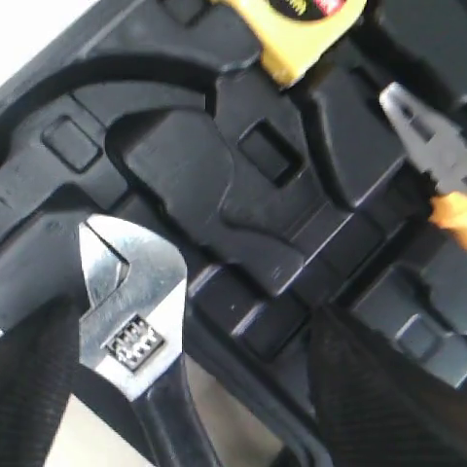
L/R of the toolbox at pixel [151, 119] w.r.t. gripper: left
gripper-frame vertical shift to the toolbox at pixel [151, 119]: 4.3 centimeters up
